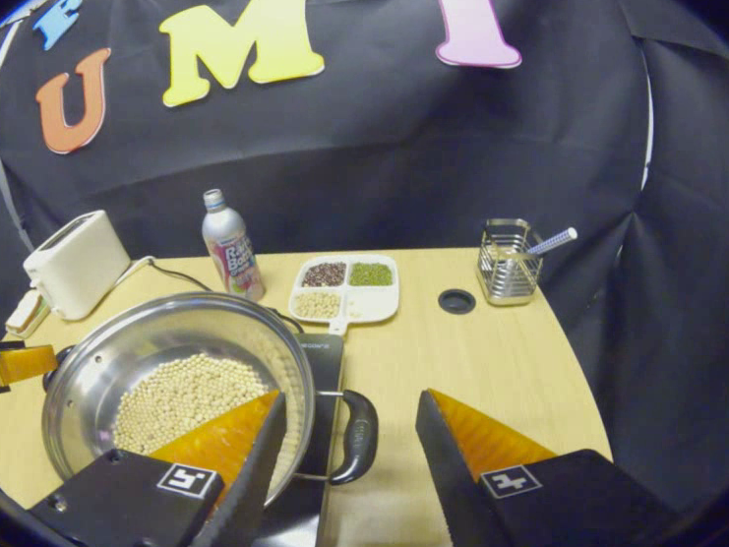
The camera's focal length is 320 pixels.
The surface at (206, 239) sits 39.8 centimeters from the camera.
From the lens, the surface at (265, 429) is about 10.7 centimeters away.
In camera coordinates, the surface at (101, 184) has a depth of 56.4 centimeters.
